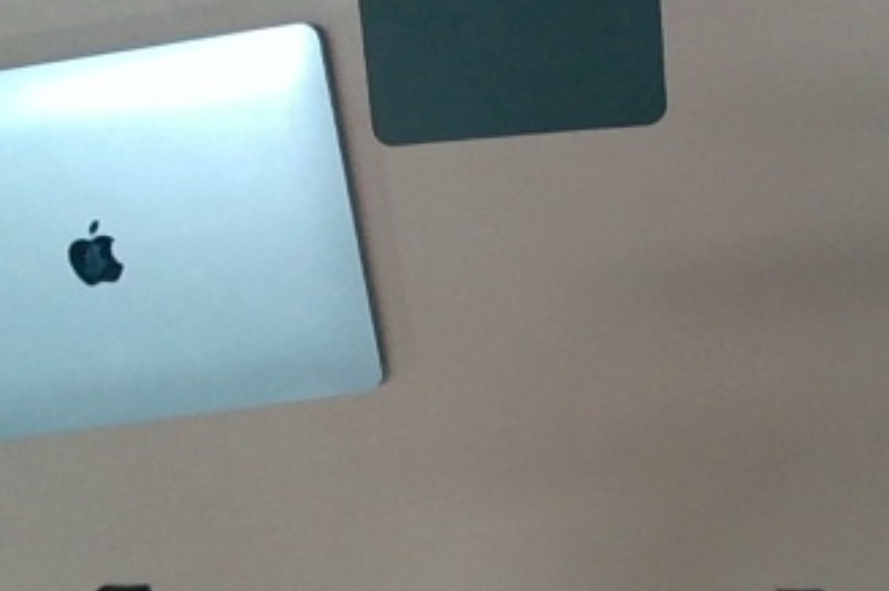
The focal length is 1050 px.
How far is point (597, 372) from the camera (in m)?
0.621
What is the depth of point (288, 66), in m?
0.575
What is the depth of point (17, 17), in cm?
57.9
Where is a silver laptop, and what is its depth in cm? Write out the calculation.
Pixel: (101, 237)
Opposite edges: (58, 64), (115, 423)
Span in pixels = √((115 − 58)² + (423 − 64)²) = 363 px
True span ≈ 21.1 cm
Distance from the camera = focal length × true span / span in pixels = 1050 × 21.1 / 363 = 61.0 cm
